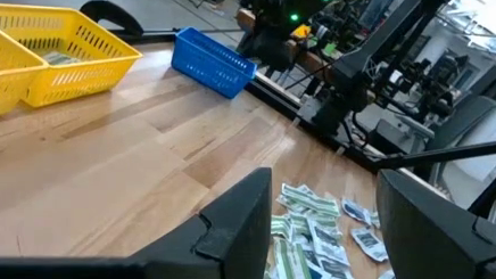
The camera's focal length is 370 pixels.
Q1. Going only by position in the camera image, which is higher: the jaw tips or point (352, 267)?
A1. the jaw tips

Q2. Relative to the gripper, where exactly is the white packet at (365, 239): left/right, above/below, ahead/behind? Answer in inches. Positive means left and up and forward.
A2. (-3.5, -10.2, 12.6)

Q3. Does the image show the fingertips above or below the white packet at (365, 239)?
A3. above

